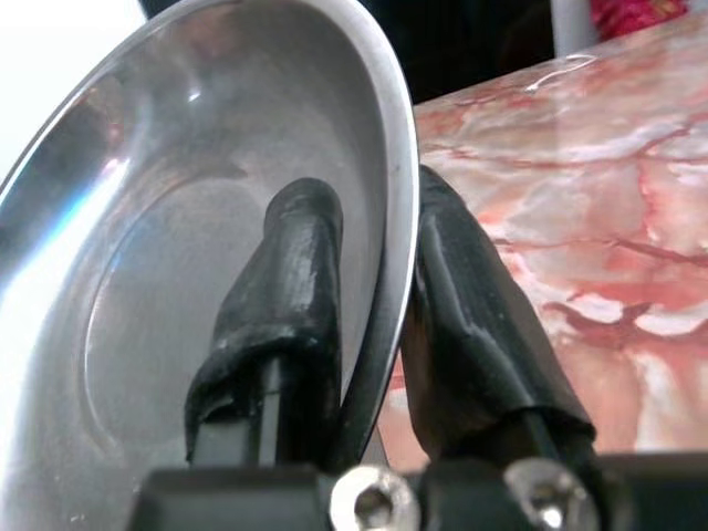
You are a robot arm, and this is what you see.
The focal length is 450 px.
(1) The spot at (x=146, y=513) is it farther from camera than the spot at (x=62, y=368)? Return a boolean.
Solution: false
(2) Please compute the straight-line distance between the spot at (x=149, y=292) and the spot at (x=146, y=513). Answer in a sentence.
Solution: The estimated distance from the spot at (x=146, y=513) to the spot at (x=149, y=292) is 11.6 centimeters.
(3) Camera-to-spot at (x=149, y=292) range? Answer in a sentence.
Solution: From the lens, the spot at (x=149, y=292) is about 15.5 centimeters away.
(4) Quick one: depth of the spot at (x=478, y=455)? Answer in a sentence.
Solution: The distance from the camera to the spot at (x=478, y=455) is 7.3 centimeters.
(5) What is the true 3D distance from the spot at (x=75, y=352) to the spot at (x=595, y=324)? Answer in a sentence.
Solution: Measured in 3D, the distance from the spot at (x=75, y=352) to the spot at (x=595, y=324) is 25.0 centimeters.
